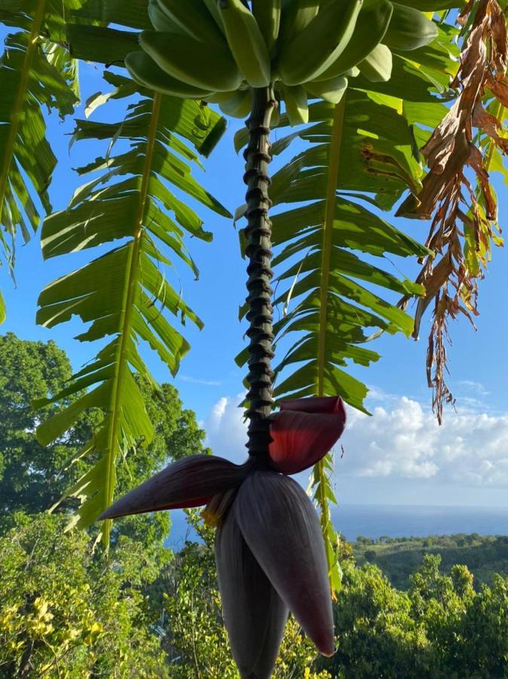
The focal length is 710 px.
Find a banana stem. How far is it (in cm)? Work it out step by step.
Location: (258, 273)
Edge pixels: (258, 89), (258, 463)
Apparent span = 463 - 89 = 374 px
True span ≈ 39.1 cm
Distance from the camera = focal length * true span / apparent span = 710 * 39.1 / 374 = 74.2 cm
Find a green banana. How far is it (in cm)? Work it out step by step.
Location: (192, 60)
Edge pixels: (139, 38), (240, 81)
Apparent span = sqrt((240 - 139)^2 + (81 - 38)^2) = 110 px
True span ≈ 13.1 cm
Distance from the camera = focal length * true span / apparent span = 710 * 13.1 / 110 = 84.6 cm
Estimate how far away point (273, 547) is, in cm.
65.3
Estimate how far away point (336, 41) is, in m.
0.82
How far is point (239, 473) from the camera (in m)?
0.73
